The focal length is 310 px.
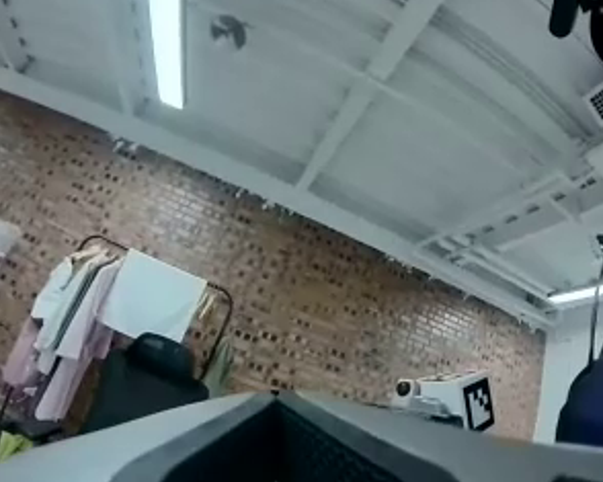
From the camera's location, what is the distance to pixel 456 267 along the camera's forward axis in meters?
2.99

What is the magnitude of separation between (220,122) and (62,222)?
5.237 ft

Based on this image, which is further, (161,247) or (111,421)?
(161,247)

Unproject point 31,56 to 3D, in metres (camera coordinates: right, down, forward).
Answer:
(-2.808, -1.979, 2.265)

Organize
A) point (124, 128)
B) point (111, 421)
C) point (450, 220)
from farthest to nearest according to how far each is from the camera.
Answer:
point (450, 220) → point (124, 128) → point (111, 421)

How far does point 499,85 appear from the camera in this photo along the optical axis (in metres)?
1.57

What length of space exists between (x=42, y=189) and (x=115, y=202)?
0.67 metres

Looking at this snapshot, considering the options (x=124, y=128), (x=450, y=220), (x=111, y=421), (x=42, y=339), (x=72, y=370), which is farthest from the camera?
(x=450, y=220)

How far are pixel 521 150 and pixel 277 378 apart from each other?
239.7 centimetres

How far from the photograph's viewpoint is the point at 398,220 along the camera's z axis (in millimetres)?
3055

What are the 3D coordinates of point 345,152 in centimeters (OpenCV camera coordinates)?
(36.5, -71.7, 246.7)

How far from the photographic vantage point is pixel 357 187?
9.309 ft

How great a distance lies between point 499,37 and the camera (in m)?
1.33

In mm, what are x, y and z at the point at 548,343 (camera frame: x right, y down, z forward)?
(2946, 1207, 3104)

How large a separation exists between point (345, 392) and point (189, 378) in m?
1.40

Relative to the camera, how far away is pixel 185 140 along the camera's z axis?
2.56 meters

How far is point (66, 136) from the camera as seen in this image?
222.8 cm

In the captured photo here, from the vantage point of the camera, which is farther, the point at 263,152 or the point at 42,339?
the point at 263,152

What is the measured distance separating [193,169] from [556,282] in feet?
12.49

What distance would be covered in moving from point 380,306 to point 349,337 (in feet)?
1.33

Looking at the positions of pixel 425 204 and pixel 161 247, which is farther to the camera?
pixel 425 204

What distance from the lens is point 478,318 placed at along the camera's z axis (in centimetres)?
297.9

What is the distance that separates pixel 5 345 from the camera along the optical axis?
161.9cm
